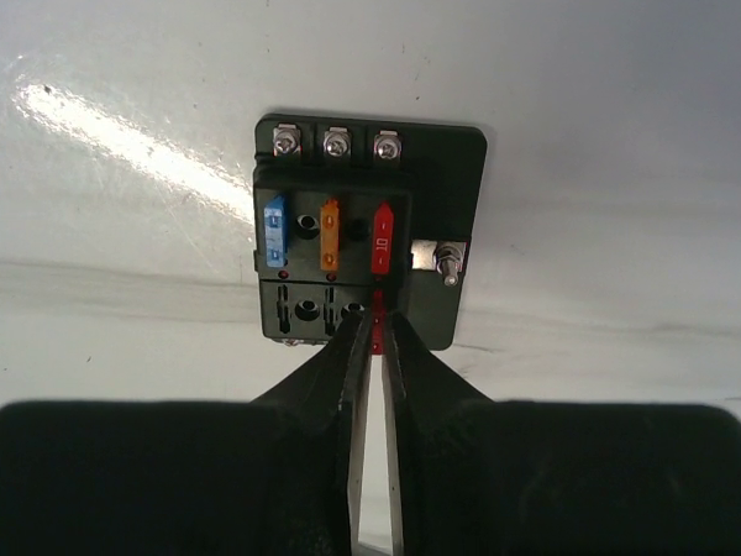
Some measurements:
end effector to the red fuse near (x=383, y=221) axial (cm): 1.9
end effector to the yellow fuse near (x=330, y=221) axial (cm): 1.9
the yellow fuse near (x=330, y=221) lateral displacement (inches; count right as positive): -0.4
